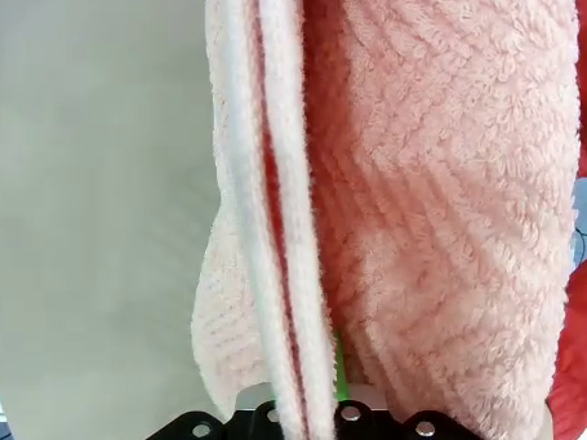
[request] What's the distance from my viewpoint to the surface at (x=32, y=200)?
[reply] 17.9 in
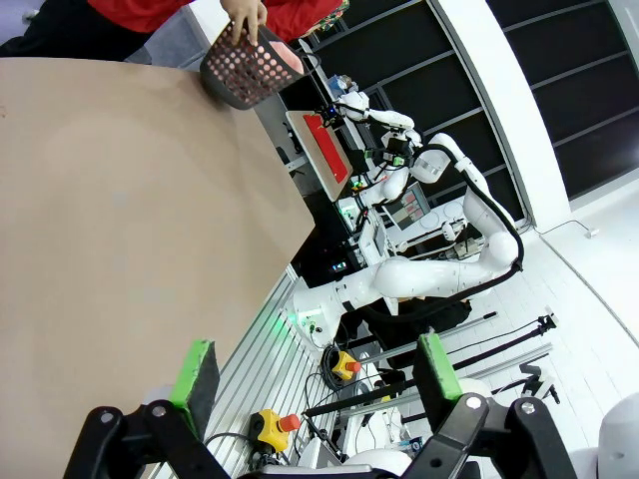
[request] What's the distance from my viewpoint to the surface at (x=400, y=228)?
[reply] 134.1 in
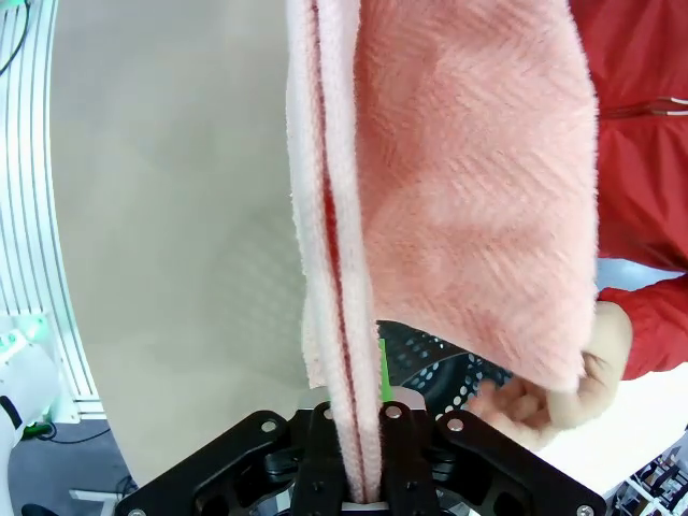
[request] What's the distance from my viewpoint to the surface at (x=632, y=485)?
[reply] 83.5 in
